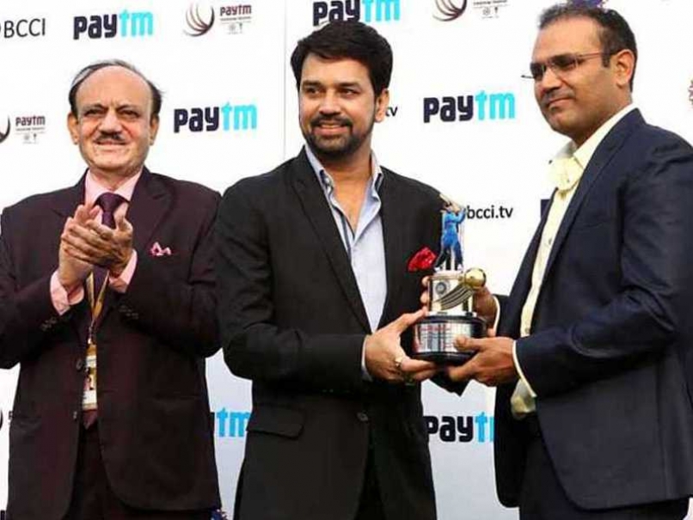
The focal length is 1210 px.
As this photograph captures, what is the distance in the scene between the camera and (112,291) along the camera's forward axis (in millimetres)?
3354

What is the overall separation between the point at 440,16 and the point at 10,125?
73.8 inches

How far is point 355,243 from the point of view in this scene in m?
3.10

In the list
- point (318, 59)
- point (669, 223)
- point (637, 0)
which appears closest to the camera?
point (669, 223)

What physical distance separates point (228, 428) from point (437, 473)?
0.86 meters

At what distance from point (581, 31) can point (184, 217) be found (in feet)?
4.15

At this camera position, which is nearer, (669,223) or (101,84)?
(669,223)

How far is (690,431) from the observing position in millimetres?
2662

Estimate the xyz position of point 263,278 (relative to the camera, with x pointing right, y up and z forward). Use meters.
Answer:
(-0.21, -0.05, 3.03)

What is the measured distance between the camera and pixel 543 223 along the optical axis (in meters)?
3.04

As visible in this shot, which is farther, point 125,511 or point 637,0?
point 637,0

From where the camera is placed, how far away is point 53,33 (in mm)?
5098

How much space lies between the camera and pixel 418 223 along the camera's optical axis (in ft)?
10.4

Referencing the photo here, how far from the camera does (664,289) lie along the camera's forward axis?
2.62 meters

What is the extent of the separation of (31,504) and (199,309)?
2.32ft

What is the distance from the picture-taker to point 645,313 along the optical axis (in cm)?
261

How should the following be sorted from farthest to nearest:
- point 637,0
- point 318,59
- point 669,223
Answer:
point 637,0, point 318,59, point 669,223

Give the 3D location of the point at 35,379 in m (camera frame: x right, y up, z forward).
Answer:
(-0.87, -0.33, 3.40)

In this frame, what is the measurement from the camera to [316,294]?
3016mm

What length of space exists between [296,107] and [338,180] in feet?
5.20

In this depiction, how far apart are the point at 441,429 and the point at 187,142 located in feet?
5.06

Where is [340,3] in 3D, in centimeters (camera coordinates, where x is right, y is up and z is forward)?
(-2, 100, 473)
